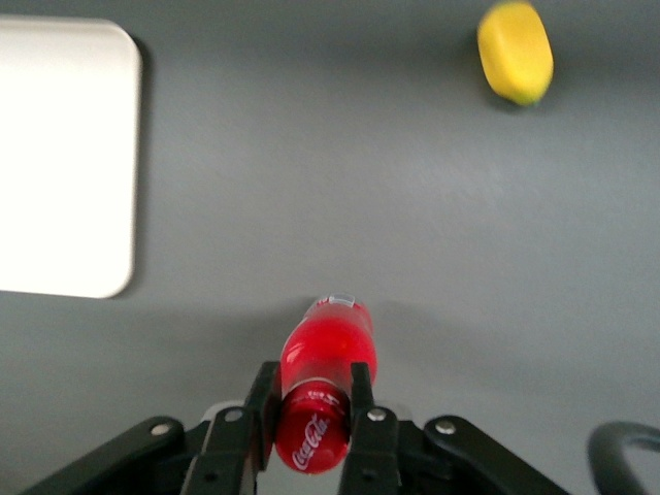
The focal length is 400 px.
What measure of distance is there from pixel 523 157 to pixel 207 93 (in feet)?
1.016

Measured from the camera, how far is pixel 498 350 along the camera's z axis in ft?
1.260

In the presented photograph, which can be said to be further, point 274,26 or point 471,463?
point 274,26

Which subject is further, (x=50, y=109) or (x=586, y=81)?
(x=50, y=109)

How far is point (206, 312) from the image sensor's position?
0.396 meters

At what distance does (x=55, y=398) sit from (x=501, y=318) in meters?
0.461

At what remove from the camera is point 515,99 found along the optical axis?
0.354m

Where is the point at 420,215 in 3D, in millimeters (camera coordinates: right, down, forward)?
(82, -32, 382)

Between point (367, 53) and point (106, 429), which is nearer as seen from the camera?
point (367, 53)

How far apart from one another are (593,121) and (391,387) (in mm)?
319

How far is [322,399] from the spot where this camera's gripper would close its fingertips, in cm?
2.1

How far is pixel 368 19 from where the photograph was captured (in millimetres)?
375

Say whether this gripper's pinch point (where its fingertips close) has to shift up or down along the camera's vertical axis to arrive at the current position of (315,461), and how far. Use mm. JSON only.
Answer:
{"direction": "down", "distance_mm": 18}

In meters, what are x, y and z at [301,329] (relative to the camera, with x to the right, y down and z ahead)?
(-0.017, 0.041, 0.201)

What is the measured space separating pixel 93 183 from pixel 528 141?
1.399ft

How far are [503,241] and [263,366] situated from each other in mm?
304

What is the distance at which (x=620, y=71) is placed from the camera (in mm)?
367

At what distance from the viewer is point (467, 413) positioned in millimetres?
388

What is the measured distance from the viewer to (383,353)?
0.389m

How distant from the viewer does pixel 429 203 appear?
0.381m

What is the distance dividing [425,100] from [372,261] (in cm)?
16.1

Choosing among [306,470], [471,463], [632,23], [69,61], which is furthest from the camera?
[69,61]

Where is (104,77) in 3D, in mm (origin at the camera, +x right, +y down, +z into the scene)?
(-227, -168, 388)

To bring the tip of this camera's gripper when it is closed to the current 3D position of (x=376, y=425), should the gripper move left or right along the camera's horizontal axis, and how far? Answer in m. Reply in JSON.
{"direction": "right", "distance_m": 0.021}

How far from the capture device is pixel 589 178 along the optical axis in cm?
37.3

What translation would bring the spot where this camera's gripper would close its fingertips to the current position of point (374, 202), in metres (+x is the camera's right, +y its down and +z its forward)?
(0.048, -0.097, 0.228)

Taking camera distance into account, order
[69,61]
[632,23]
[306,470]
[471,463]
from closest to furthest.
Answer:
[471,463] < [306,470] < [632,23] < [69,61]
